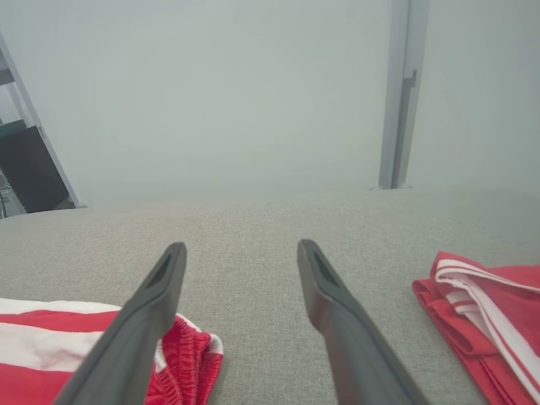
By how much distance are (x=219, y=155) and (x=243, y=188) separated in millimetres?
117

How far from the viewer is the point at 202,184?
2.681ft

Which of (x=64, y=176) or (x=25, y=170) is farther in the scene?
(x=25, y=170)

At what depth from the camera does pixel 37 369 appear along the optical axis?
0.188 metres

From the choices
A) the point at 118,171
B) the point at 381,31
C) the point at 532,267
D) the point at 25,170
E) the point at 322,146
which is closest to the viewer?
the point at 532,267

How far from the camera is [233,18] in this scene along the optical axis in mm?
628

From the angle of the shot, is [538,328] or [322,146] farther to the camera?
[322,146]

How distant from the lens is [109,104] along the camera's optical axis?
73.9 centimetres

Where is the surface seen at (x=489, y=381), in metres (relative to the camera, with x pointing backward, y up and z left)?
(-0.176, -0.113, -0.139)

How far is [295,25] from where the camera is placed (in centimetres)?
62.5

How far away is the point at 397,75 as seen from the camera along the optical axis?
0.649m

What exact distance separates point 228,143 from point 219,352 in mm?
628

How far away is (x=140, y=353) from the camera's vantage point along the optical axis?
6.1 centimetres

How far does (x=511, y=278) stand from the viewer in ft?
0.702

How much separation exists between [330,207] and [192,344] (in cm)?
27.7

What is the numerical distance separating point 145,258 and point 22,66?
806mm

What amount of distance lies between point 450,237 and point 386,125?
1.456 ft

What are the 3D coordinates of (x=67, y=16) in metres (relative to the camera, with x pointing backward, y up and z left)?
(-0.647, 0.460, 0.496)

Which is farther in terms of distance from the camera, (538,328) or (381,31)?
(381,31)

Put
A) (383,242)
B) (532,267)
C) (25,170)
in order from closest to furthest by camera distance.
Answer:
(532,267)
(383,242)
(25,170)

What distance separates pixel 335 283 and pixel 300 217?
28.9 centimetres

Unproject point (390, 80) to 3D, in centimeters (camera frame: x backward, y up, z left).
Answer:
(-65.5, 26.4, -25.9)

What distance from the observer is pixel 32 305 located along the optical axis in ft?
0.838
